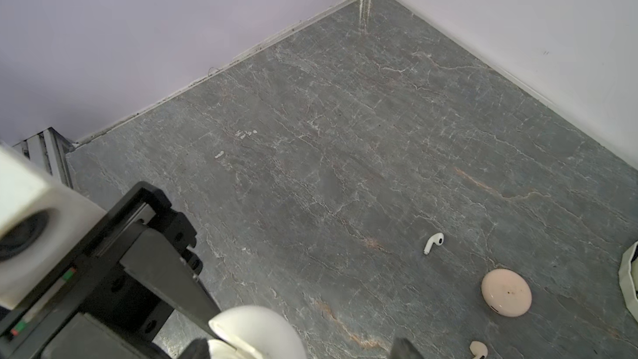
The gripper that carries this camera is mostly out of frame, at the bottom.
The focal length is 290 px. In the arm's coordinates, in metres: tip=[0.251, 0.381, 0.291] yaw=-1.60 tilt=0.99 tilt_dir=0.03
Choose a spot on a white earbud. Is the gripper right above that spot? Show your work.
White earbud: pixel (478, 349)
Spot straight below the gripper: (301, 358)
Offset right in the picture ≈ 0.175 m
Offset up in the picture ≈ 0.012 m
Picture right, in the arm's axes = (cos(yaw), sin(yaw)) = (cos(-1.60), sin(-1.60)) = (-0.029, -1.000)
Picture up, in the arm's axes = (-sin(yaw), cos(yaw)) = (1.000, -0.029)
Move = offset right · picture right + offset up · picture up = 0.175 · (-0.029, -1.000) + 0.012 · (1.000, -0.029) = (0.007, -0.175) m
Target = tip + move = (0.251, 0.381) + (0.007, -0.175) = (0.258, 0.206) m
Distance to move = √(0.007² + (-0.175)²) = 0.175 m
Lined up (within 0.02 m)? 0.175 ≥ 0.02, so no
